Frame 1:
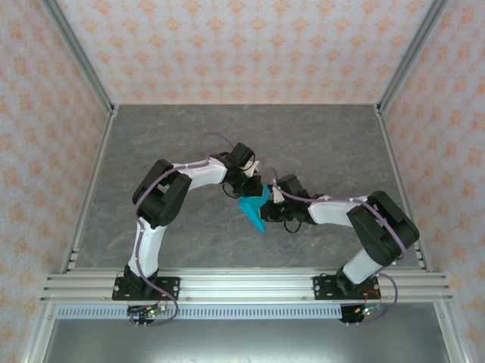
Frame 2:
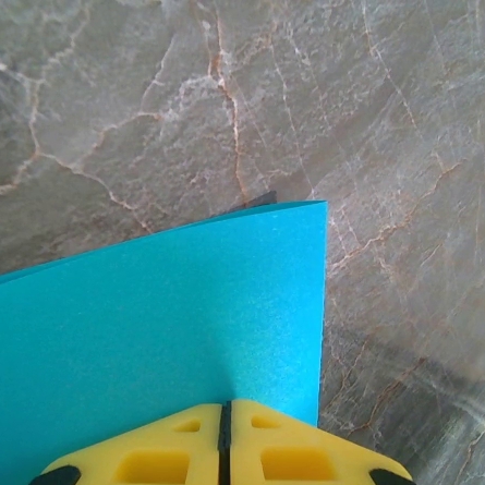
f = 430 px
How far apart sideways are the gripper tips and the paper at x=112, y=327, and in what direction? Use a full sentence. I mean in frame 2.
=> Measured left/right from the fingertips, the paper at x=112, y=327 sits 0.7 inches left.
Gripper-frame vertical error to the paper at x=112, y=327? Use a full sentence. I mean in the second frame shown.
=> In the tool frame, the up-or-down offset from the tool line to the paper at x=112, y=327 is 1.3 inches up.
